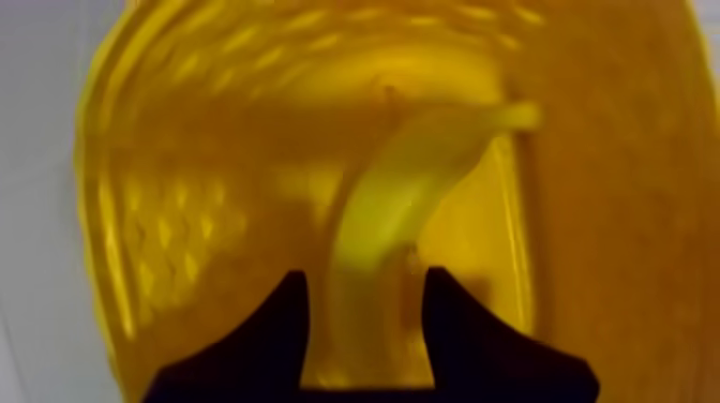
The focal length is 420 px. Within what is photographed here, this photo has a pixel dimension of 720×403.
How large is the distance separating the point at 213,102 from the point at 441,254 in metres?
0.12

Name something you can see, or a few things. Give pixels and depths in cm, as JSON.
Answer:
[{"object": "banana", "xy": [408, 193], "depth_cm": 18.3}]

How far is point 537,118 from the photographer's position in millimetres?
170

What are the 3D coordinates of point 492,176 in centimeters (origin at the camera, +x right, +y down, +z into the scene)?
(6.3, -1.3, 18.9)

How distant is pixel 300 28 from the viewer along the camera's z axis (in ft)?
0.52

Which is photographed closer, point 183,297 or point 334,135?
point 183,297

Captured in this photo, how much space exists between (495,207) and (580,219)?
0.148 ft

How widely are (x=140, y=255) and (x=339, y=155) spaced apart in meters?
0.10

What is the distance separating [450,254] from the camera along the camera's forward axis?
7.54 inches

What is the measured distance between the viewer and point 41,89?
245 mm

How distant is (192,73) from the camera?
0.14m

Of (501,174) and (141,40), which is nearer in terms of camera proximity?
(141,40)

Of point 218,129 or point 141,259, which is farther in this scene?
point 218,129

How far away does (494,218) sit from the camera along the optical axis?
191 millimetres

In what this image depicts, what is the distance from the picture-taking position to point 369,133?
0.19 metres

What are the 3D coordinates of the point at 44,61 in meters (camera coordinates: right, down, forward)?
(-0.251, -0.114, 0.244)

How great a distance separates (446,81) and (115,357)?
0.585ft

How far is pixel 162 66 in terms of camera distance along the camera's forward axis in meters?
0.13
